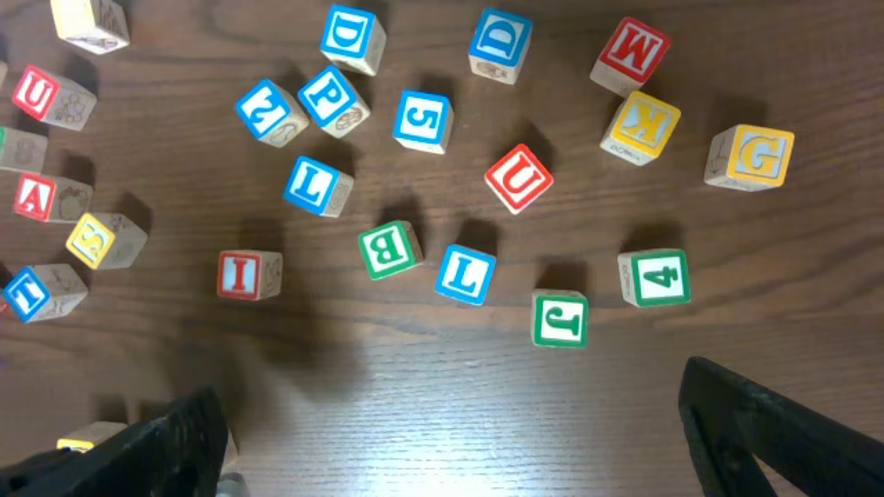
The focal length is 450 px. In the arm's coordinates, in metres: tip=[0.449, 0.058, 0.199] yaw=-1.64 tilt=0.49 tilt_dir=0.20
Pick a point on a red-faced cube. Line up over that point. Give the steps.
Red-faced cube: pixel (517, 178)
Going straight down, the gripper lands at: (484, 310)
Error right in the picture ≈ 0.021 m
Error up in the picture ≈ 0.082 m
Picture right, in the arm's axes = (cos(yaw), sin(yaw)) = (cos(-1.64), sin(-1.64)) = (-0.069, -0.998)
Picture up, in the arm's axes = (-sin(yaw), cos(yaw)) = (0.998, -0.069)
Move = error right × picture right + error up × picture up = 0.021 × (-0.069, -0.998) + 0.082 × (0.998, -0.069) = (0.080, -0.027) m
Goal = tip + move = (0.449, 0.058) + (0.080, -0.027) = (0.529, 0.031) m
Length of the move = √(0.080² + (-0.027)²) = 0.084 m
Lined up before moving (within 0.02 m)? 0.084 ≥ 0.02, so no
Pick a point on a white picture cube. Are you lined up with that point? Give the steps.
White picture cube: pixel (354, 36)
Going straight down, the gripper lands at: (484, 310)
Error right in the picture ≈ -0.078 m
Error up in the picture ≈ 0.173 m
Picture right, in the arm's axes = (cos(yaw), sin(yaw)) = (cos(-1.64), sin(-1.64)) = (-0.069, -0.998)
Picture up, in the arm's axes = (-sin(yaw), cos(yaw)) = (0.998, -0.069)
Move = error right × picture right + error up × picture up = -0.078 × (-0.069, -0.998) + 0.173 × (0.998, -0.069) = (0.178, 0.066) m
Goal = tip + move = (0.449, 0.058) + (0.178, 0.066) = (0.627, 0.124) m
Length of the move = √(0.178² + 0.066²) = 0.190 m
Lined up (within 0.02 m)? 0.190 ≥ 0.02, so no
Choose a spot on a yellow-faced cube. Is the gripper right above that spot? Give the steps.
Yellow-faced cube: pixel (645, 119)
Going straight down, the gripper lands at: (484, 310)
Error right in the picture ≈ 0.094 m
Error up in the picture ≈ 0.114 m
Picture right, in the arm's axes = (cos(yaw), sin(yaw)) = (cos(-1.64), sin(-1.64)) = (-0.069, -0.998)
Picture up, in the arm's axes = (-sin(yaw), cos(yaw)) = (0.998, -0.069)
Move = error right × picture right + error up × picture up = 0.094 × (-0.069, -0.998) + 0.114 × (0.998, -0.069) = (0.107, -0.102) m
Goal = tip + move = (0.449, 0.058) + (0.107, -0.102) = (0.556, -0.044) m
Length of the move = √(0.107² + (-0.102)²) = 0.148 m
Lined up (within 0.02 m)? 0.148 ≥ 0.02, so no
